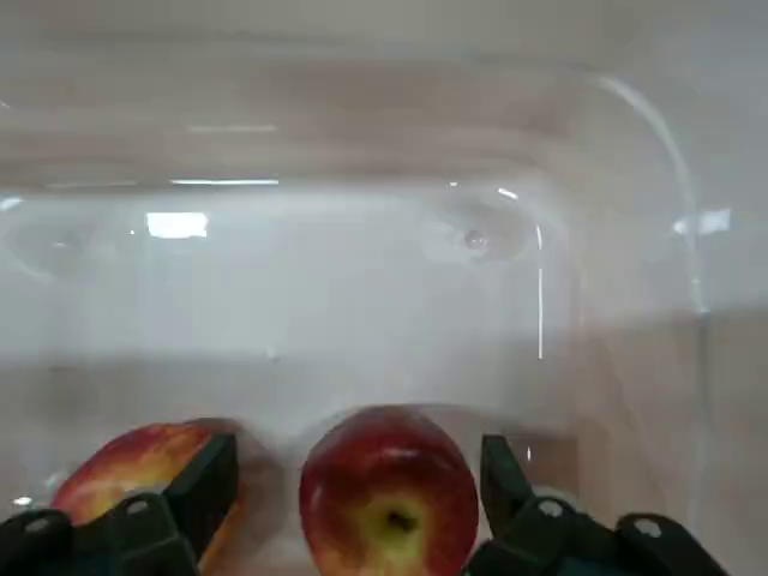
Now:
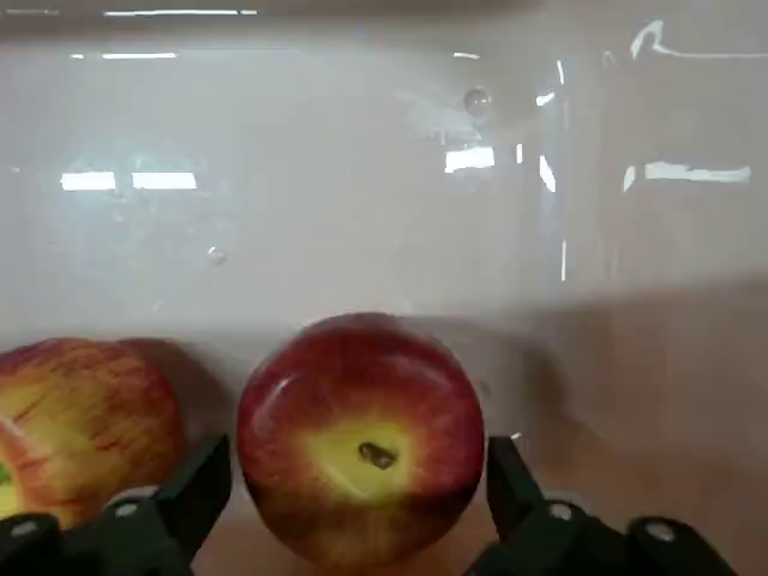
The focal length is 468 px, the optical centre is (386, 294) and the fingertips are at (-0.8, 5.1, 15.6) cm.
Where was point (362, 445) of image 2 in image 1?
[391, 516]
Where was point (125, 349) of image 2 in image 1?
[205, 432]
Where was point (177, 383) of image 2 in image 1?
[239, 454]
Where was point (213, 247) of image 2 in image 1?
[270, 352]
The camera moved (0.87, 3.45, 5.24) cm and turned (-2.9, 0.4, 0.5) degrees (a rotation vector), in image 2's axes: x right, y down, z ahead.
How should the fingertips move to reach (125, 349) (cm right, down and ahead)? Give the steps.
In image 1: (205, 432)
Lens distortion: small
With the camera's turn undone = (205, 432) rotated by (2.9, -0.4, -0.5) degrees = (205, 409)
Shift in x = 205 - 125 = 80 px
Pixels from centre = 205 - 386 = -181 px
Depth = (focal length * move right - pixels from centre * move ahead) / shift = (468 * 0.87 - (-181) * 5.24) / 80 = (407.16 - (-948.44)) / 80 = 1355.6 / 80 = 16.9 cm
Right of the camera = (x - centre x) * depth / focal length = (125 - 386) * 16.9 / 468 = -9.4 cm
Down from the camera = (y - centre y) * depth / focal length = (349 - 294) * 16.9 / 468 = 2.0 cm
Offset = (right, down, depth) - fingertips = (-9.4, 2.0, 16.9) - (-0.8, 5.1, 15.6) = (-8.6, -3.1, 1.3) cm
Would the fingertips close on that exact spot? no
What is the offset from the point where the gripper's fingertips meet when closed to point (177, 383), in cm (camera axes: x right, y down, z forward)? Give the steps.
In image 1: (239, 454)
Lens distortion: small
With the camera's turn undone = (239, 454) rotated by (2.9, -0.4, -0.5) degrees = (239, 430)
Shift in x = 239 - 177 = 62 px
Pixels from centre = 239 - 386 = -147 px
Depth = (focal length * move right - pixels from centre * move ahead) / shift = (468 * 0.87 - (-147) * 5.24) / 62 = (407.16 - (-770.28)) / 62 = 1177.44 / 62 = 19.0 cm
Right of the camera = (x - centre x) * depth / focal length = (177 - 386) * 19.0 / 468 = -8.5 cm
Down from the camera = (y - centre y) * depth / focal length = (383 - 294) * 19.0 / 468 = 3.6 cm
Offset = (right, down, depth) - fingertips = (-8.5, 3.6, 19.0) - (-0.8, 5.1, 15.6) = (-7.7, -1.5, 3.4) cm
Would the fingertips close on that exact spot? no
